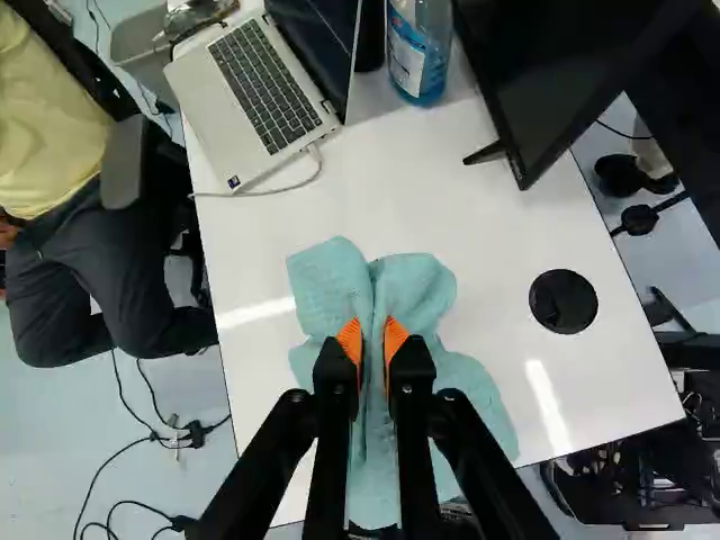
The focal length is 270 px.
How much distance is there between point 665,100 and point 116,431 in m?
2.055

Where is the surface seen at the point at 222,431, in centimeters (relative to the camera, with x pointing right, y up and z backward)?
(-64.9, -66.4, -117.5)

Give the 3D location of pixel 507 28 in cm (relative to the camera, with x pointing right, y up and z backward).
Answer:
(15.8, 28.8, -30.0)

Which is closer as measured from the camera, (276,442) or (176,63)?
(276,442)

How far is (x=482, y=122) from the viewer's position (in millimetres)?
427

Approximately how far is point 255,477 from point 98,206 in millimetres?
806

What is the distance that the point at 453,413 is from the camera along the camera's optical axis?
115 mm

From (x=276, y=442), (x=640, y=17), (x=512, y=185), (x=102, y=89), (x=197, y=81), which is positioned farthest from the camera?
(x=102, y=89)

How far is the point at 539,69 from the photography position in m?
0.271

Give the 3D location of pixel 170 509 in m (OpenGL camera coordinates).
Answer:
(-0.875, -1.004, -1.146)

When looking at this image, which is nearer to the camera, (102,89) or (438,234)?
(438,234)

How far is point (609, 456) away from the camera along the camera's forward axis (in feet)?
2.777

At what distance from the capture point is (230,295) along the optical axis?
423mm

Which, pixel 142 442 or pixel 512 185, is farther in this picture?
pixel 142 442

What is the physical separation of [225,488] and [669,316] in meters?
1.542

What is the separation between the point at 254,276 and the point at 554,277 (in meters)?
0.442

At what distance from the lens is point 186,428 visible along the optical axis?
1.185 meters

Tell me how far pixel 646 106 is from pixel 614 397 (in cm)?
43.1

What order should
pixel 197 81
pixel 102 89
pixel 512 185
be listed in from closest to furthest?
pixel 512 185 < pixel 197 81 < pixel 102 89

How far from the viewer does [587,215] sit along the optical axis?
0.387m

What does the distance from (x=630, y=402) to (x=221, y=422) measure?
1.385 m

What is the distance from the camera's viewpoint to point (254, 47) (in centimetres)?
48.3

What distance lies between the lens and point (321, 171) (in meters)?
0.441
